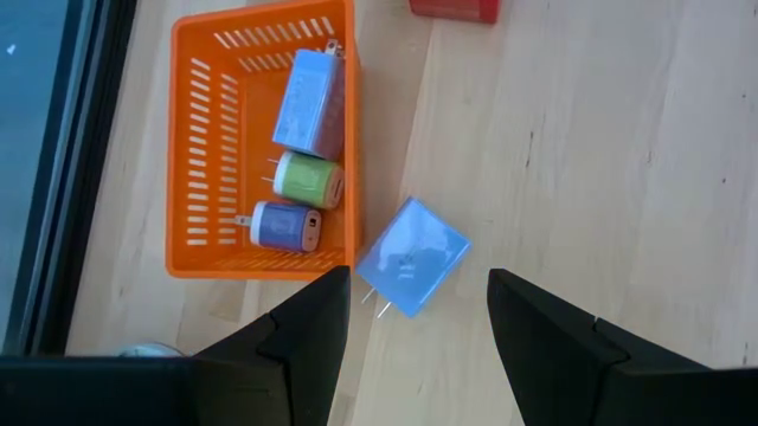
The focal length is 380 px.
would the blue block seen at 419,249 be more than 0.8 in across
yes
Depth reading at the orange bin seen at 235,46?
9.6 in
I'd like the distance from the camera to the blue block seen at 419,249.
8.5 in
